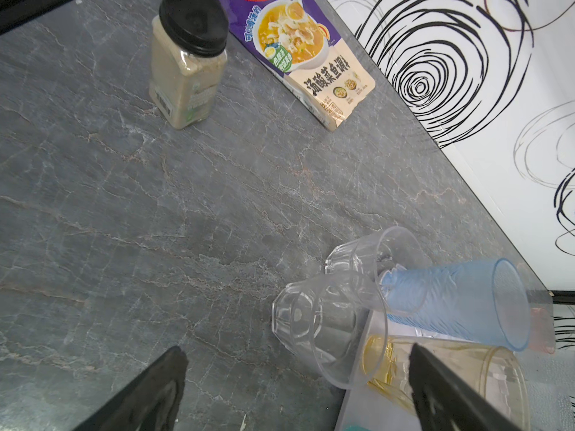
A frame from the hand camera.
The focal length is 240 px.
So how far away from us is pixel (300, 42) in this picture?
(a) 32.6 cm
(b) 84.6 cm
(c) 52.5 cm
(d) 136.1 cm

(a) 32.6 cm

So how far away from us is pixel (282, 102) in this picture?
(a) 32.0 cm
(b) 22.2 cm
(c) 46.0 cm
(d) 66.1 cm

(a) 32.0 cm

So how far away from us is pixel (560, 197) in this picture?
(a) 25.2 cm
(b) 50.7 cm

(b) 50.7 cm

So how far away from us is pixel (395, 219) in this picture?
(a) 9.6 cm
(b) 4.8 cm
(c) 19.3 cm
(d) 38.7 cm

(d) 38.7 cm

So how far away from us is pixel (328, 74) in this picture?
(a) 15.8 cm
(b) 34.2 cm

(b) 34.2 cm

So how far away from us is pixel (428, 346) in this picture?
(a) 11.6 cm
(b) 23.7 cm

(b) 23.7 cm

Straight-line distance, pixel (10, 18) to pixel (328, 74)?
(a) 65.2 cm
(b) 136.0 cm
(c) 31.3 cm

(c) 31.3 cm

